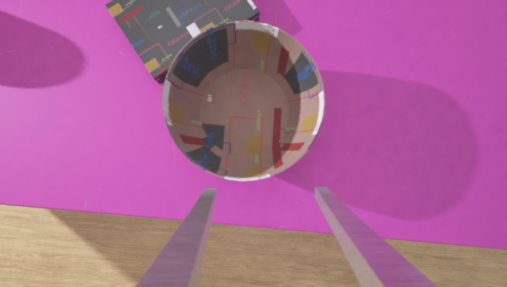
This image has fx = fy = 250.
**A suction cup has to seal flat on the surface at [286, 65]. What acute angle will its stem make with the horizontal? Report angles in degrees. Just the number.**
25

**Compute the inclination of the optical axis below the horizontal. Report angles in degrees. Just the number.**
86

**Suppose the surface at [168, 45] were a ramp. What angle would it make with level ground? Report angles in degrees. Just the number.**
0

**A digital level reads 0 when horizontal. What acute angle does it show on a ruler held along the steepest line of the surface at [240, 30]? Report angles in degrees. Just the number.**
85

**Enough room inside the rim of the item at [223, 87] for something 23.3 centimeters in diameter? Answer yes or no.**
No

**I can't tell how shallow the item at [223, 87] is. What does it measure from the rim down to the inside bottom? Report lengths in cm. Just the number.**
5.2

